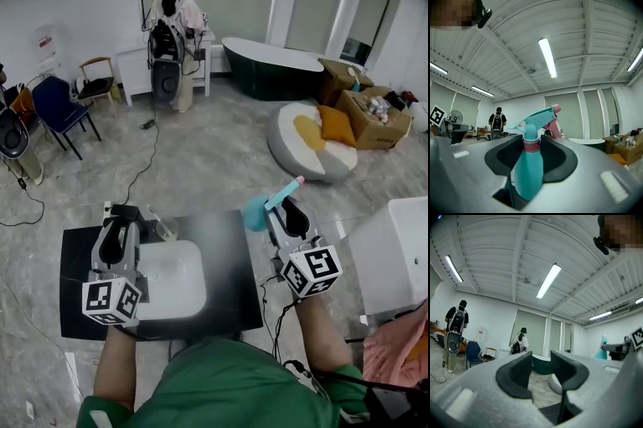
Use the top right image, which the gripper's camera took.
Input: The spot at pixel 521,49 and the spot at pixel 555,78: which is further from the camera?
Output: spot at pixel 555,78
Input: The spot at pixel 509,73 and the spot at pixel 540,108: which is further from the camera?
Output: spot at pixel 540,108
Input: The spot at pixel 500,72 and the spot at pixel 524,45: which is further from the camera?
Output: spot at pixel 500,72
